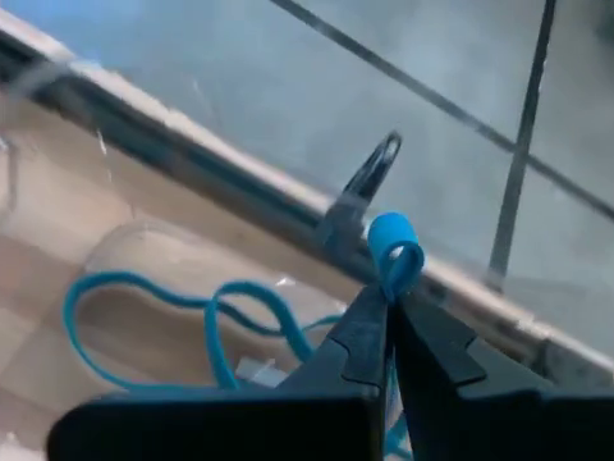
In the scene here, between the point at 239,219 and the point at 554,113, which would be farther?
the point at 554,113

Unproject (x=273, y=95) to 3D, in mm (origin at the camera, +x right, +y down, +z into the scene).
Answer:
(-111, -461, 1438)

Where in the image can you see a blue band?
(393, 250)

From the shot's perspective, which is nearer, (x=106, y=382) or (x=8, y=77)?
(x=106, y=382)

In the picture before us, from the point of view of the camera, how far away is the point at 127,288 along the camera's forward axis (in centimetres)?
21.3

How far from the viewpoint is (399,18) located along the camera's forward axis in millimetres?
1839

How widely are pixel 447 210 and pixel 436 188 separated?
3.57 inches

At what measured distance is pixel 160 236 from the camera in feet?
0.760

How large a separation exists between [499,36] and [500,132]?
2.195 ft

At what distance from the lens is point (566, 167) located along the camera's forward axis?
177.6cm

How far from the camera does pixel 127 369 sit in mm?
199

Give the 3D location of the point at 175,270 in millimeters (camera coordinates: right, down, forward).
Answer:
(-67, 21, 223)

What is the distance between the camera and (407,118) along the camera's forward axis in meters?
1.583

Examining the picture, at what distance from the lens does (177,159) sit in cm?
24.8

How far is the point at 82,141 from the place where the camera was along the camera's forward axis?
24.3cm

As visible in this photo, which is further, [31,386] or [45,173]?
[45,173]

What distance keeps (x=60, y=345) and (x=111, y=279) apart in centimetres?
3.5

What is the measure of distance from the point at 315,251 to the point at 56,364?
134mm
